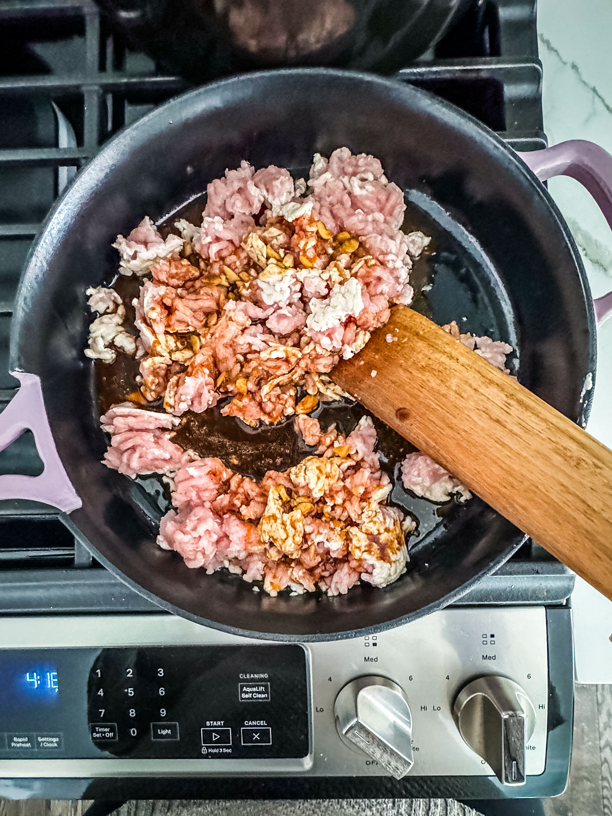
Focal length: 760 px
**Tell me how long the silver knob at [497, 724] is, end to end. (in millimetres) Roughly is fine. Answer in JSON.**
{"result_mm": 52}

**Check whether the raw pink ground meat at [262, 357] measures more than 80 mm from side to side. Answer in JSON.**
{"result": true}

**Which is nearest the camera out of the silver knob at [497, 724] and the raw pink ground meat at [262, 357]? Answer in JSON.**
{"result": "silver knob"}

